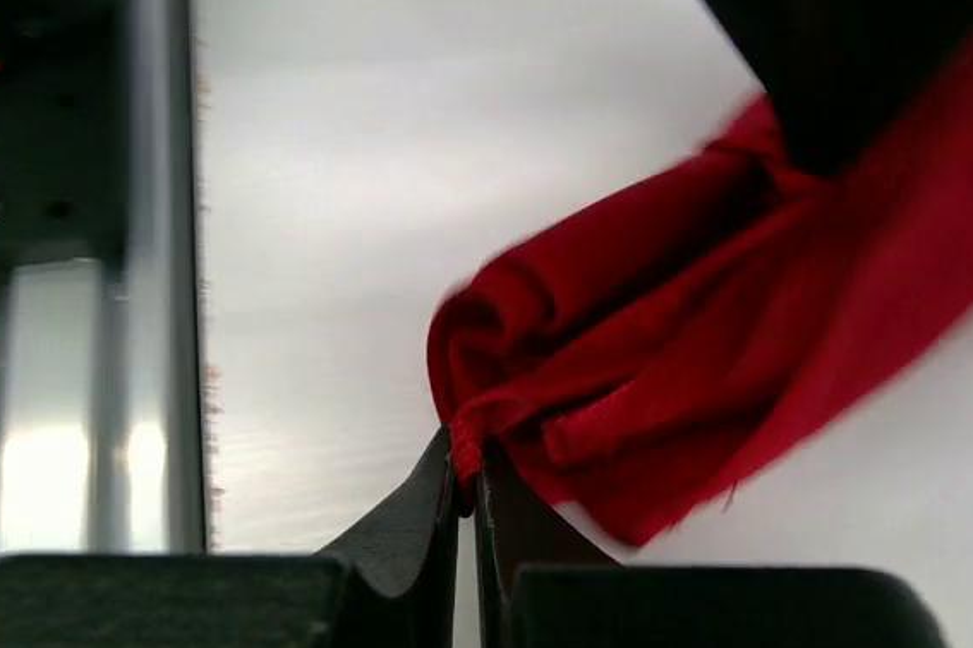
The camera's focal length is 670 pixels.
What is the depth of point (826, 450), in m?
0.179
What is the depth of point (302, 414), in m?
0.174
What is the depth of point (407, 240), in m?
0.197
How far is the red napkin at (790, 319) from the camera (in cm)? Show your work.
Physical size ≈ 7.3 cm
Edge pixels: (693, 157), (844, 408)
Size in the image = √((844 - 693)² + (408 - 157)²) = 293 px
Distance from the camera = focal length · physical size / size in the image = 670 · 7.3 / 293 = 16.7 cm
